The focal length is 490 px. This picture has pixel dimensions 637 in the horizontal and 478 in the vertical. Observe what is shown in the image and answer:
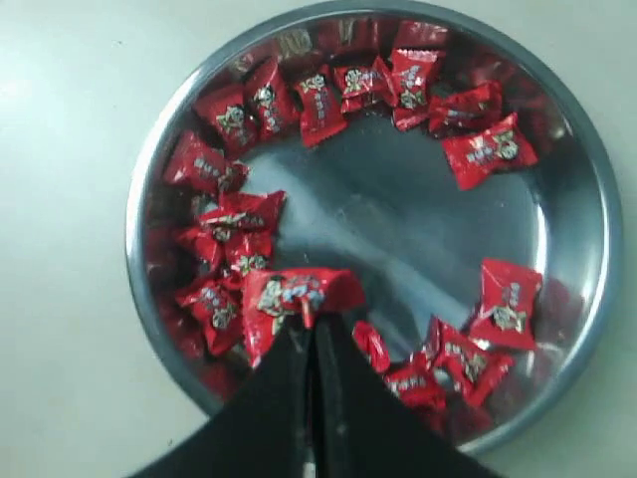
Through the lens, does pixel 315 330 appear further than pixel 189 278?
No

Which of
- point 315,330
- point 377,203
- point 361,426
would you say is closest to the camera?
point 361,426

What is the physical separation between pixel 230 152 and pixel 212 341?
0.322 ft

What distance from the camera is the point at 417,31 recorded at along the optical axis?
9.87 inches

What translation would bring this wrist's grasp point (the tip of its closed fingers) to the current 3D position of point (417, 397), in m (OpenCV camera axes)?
(0.048, 0.053, 0.113)

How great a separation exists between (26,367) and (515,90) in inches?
11.68

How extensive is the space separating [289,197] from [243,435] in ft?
0.681

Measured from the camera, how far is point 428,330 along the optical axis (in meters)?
0.255

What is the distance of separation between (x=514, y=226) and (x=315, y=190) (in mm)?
108

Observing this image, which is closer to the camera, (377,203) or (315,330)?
(315,330)

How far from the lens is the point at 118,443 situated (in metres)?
0.260

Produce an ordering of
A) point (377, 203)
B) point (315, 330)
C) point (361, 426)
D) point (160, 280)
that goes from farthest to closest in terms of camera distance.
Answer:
point (377, 203) > point (160, 280) > point (315, 330) > point (361, 426)

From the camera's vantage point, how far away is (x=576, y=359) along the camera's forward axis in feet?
0.716

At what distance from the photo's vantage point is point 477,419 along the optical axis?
0.225 m

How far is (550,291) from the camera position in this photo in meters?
0.249

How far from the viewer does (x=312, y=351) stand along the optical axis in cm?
9.7

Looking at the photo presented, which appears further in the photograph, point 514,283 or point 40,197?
point 40,197

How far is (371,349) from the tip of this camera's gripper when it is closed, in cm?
13.0

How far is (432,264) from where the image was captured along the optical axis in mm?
262

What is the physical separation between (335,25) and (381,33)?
0.081 feet

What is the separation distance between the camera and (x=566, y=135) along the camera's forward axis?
9.31 inches

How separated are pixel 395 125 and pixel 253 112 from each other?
79 millimetres

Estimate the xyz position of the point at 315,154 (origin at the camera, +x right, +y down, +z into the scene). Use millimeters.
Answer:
(-1, -35, 274)

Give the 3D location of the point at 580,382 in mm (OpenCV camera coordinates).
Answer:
(134, 84, 251)

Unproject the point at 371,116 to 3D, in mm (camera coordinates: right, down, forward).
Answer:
(31, -57, 275)

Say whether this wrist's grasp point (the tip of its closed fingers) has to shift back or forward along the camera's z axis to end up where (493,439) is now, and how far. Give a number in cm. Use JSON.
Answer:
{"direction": "forward", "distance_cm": 9.2}

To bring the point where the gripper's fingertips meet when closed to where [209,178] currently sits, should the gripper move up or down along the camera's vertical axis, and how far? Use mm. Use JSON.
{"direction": "up", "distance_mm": 53}
